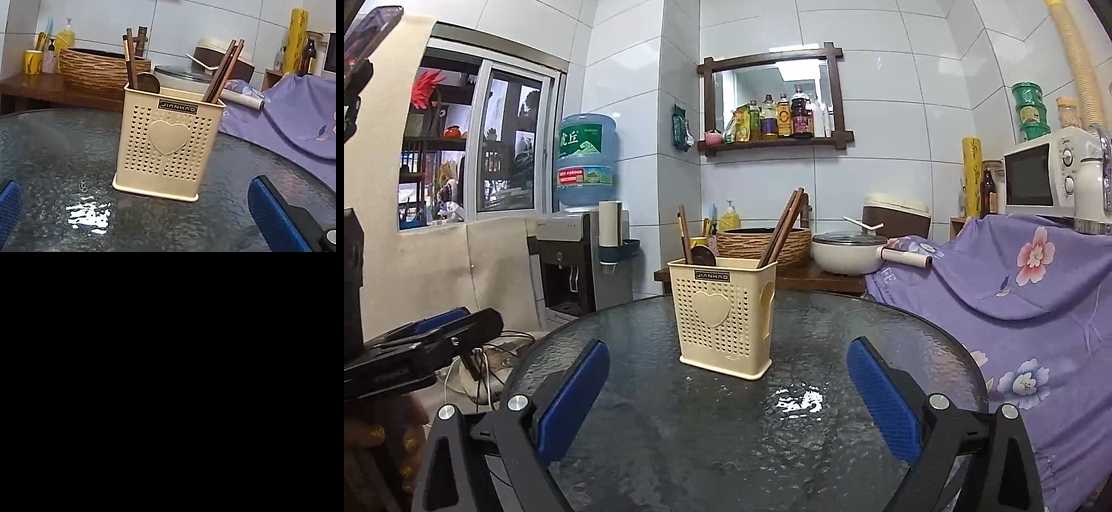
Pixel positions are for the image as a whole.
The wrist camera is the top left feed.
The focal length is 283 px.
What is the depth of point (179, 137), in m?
0.384
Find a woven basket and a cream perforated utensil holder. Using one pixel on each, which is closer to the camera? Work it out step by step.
Woven basket: at (100, 65), depth ≈ 100.4 cm
Cream perforated utensil holder: at (167, 143), depth ≈ 38.8 cm
Compare the depths: 38.8 < 100.4
Closer: cream perforated utensil holder
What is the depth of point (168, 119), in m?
0.380
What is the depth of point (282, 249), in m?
0.079
